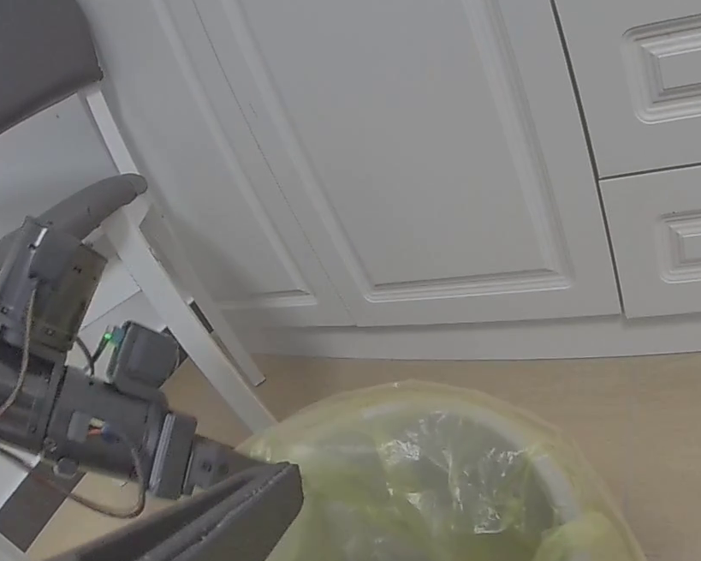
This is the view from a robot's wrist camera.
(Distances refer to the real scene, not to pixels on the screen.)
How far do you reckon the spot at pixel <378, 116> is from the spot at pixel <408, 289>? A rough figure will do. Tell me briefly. Best guess: 24 cm.
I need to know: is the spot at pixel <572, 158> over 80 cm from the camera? no
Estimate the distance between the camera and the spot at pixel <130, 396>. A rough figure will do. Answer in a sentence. I'd say 29 cm.
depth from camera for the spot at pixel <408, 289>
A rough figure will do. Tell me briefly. 60 cm, roughly.
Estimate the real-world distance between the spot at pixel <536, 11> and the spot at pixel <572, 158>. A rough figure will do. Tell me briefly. About 14 cm.
